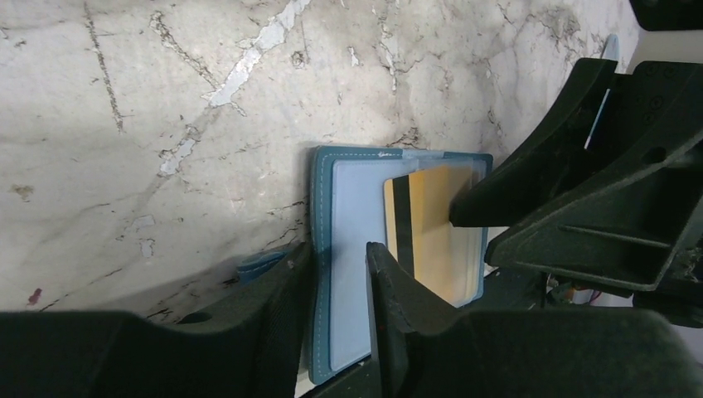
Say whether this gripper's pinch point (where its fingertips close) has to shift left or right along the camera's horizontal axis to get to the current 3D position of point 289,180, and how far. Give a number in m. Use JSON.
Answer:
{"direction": "left", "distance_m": 0.019}

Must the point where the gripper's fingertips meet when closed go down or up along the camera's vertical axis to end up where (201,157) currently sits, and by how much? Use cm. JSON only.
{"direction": "up", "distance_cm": 3.3}

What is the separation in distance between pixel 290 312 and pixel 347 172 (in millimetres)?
65

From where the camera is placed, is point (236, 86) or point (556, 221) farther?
point (556, 221)

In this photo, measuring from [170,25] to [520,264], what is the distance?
0.560 ft

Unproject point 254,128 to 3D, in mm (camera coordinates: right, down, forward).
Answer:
(-36, -27, 129)

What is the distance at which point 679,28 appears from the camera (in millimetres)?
183

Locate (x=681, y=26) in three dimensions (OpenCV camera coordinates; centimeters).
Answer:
(16.7, -9.1, 18.2)

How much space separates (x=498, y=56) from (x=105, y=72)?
0.23m

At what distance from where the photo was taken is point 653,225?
6.62 inches

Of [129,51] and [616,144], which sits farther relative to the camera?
[616,144]

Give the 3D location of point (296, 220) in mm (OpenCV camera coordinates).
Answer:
(-24, 7, 148)

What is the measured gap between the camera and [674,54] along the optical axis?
18.8cm

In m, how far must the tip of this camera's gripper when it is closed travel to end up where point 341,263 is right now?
0.01

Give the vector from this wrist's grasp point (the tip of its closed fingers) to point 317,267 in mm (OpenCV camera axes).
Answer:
(-9, 8, 2)

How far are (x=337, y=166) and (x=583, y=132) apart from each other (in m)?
0.15

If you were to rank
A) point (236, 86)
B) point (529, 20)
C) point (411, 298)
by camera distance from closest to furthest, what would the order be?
point (411, 298) → point (236, 86) → point (529, 20)

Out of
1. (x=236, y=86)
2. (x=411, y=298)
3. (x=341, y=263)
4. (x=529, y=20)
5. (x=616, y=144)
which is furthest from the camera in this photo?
(x=529, y=20)

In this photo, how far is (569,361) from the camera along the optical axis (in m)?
0.03

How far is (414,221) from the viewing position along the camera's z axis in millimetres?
192

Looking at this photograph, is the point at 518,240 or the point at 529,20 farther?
the point at 529,20

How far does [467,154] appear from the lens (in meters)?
0.23

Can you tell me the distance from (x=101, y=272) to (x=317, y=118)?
9.2 cm

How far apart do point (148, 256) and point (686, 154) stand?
20.9 cm

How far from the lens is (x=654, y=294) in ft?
1.14

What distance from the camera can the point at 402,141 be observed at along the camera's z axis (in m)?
0.19

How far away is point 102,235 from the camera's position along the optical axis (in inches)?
3.99
